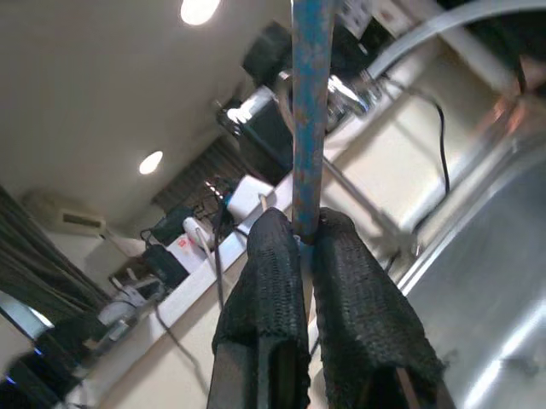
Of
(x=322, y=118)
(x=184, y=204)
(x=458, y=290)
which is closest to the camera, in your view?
(x=322, y=118)

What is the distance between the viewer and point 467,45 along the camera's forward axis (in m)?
0.536

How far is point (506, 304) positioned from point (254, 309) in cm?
57.1

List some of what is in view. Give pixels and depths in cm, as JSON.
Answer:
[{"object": "slim blue-handled utensil", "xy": [310, 103], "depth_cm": 7.5}]

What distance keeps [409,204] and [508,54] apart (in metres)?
0.273

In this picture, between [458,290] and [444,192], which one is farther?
[444,192]

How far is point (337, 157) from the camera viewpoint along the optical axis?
0.606 metres

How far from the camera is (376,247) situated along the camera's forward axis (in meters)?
0.587

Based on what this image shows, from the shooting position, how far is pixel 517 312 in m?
0.501

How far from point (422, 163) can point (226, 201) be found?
0.369 meters

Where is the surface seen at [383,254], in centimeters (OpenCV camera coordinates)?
(17.8, 7.5, 57.7)

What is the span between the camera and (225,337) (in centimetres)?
6.3

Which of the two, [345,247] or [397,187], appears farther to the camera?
[397,187]

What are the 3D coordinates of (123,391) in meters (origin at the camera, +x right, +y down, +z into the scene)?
(-0.239, 0.281, 0.532)

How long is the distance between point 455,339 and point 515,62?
417mm

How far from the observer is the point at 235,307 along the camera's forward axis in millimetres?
66

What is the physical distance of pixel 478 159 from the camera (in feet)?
2.062

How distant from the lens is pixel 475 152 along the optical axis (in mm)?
639
